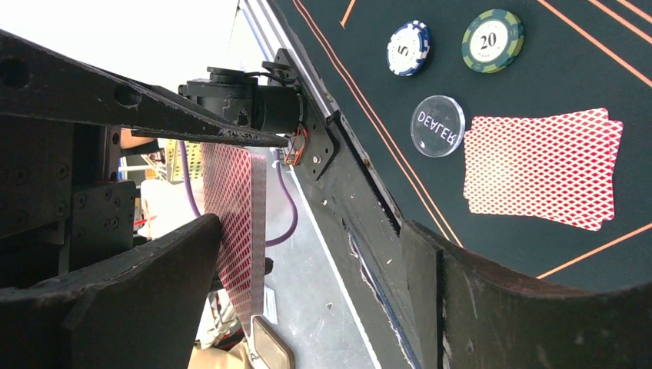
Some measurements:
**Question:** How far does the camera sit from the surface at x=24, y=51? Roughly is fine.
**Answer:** 0.09 m

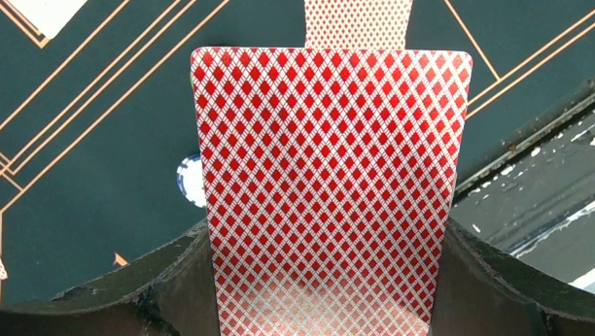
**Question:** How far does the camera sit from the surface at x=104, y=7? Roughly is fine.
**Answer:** 0.27 m

